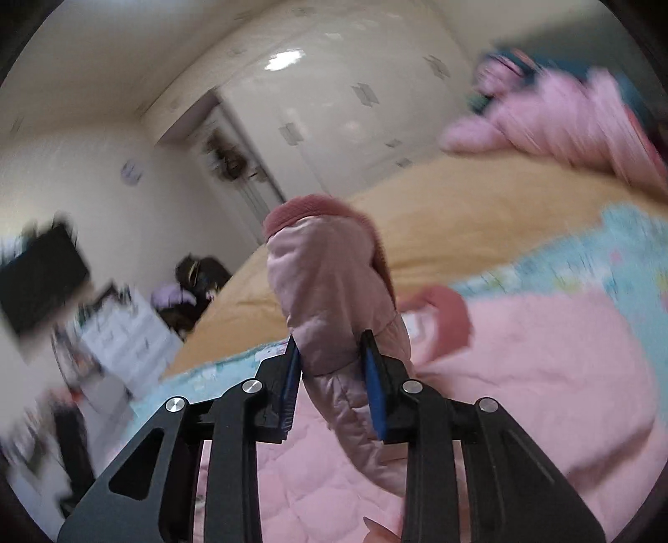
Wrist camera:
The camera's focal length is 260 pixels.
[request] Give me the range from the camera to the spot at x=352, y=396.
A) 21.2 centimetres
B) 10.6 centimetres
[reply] B
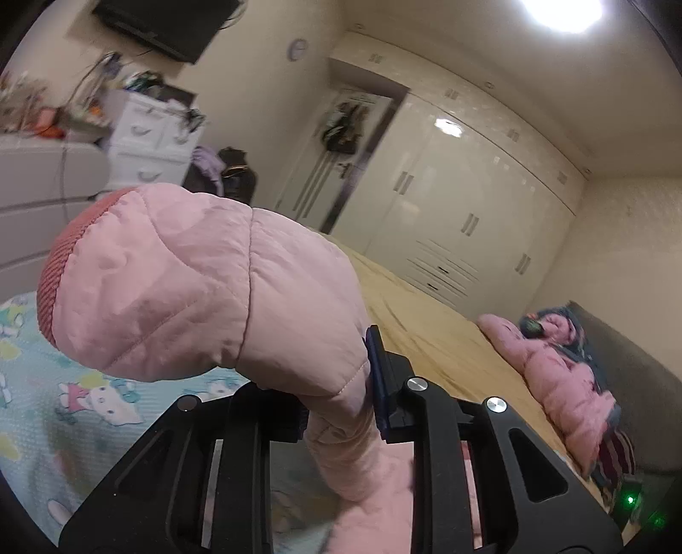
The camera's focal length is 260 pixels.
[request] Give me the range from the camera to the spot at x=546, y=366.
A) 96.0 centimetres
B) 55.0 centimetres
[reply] A
